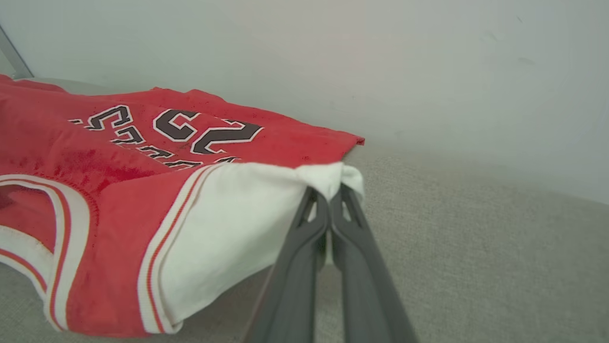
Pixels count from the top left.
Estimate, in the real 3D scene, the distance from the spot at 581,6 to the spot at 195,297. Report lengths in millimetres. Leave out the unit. 492
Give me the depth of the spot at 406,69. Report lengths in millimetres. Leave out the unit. 434
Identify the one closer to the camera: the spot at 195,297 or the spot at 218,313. spot at 195,297
